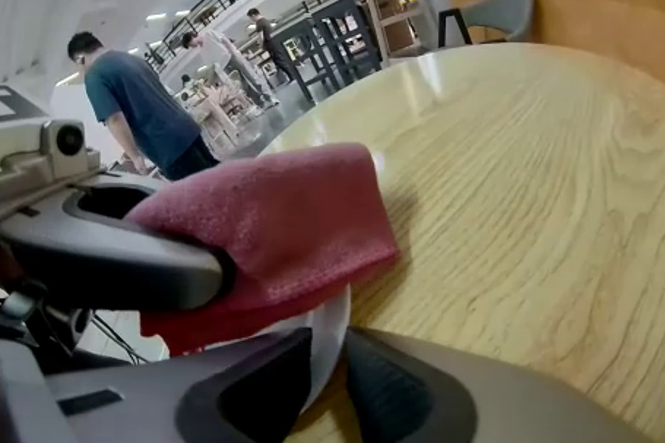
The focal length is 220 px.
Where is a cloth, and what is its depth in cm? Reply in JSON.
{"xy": [303, 227], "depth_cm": 10.5}
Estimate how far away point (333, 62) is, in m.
2.068
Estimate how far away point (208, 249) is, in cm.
8.5
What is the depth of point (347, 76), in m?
2.130
